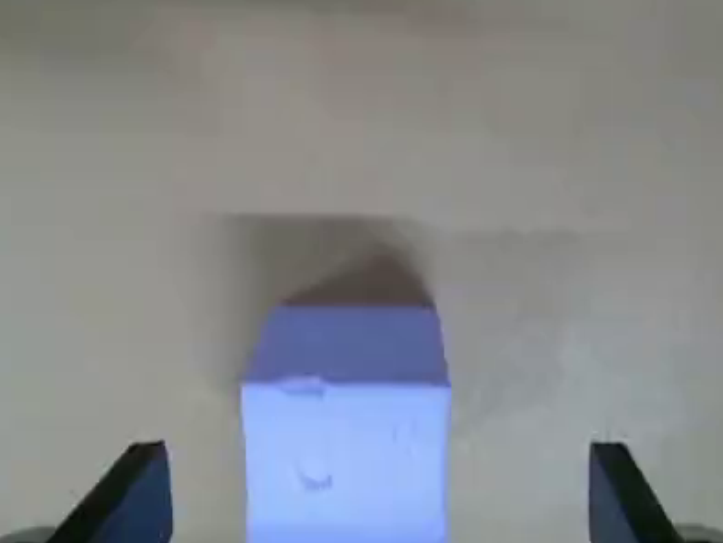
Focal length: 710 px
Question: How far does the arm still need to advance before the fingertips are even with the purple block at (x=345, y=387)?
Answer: 4.1 cm

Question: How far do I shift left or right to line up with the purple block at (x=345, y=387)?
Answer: 1.3 cm left

